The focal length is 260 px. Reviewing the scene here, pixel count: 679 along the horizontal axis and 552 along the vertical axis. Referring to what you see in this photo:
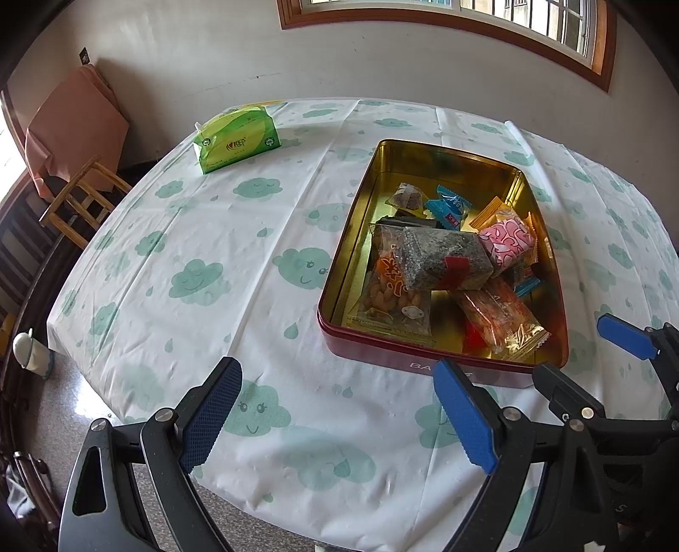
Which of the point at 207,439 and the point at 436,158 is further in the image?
the point at 436,158

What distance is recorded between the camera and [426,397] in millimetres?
167

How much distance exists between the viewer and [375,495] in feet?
0.437

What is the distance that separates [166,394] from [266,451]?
0.341 feet

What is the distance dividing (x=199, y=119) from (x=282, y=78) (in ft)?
2.151

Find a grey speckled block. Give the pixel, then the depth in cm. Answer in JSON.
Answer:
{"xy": [441, 255], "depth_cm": 15.2}

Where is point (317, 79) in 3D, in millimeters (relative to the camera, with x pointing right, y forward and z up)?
(-97, 944, 986)

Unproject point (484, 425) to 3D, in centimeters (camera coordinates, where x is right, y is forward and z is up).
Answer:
(4.6, 6.5, -4.3)

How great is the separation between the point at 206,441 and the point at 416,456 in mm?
137

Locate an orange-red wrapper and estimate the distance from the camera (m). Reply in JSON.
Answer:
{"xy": [497, 314], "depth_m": 0.159}

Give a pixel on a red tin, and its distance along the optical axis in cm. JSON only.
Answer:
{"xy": [346, 238], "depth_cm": 18.9}

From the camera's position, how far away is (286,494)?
13.7cm

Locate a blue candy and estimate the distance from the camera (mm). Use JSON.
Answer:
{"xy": [448, 208], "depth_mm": 228}

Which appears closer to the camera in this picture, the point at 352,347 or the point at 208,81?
the point at 352,347

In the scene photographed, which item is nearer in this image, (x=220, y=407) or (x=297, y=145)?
(x=220, y=407)

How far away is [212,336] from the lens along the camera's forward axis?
0.205 m

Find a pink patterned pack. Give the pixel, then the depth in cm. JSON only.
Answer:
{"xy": [507, 242], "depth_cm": 16.0}

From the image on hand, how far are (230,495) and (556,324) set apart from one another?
270 mm

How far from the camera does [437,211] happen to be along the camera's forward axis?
0.229 m

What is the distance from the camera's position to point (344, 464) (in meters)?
0.147

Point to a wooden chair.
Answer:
(81, 200)

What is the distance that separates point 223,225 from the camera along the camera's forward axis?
279 mm

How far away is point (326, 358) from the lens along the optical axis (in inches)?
7.45
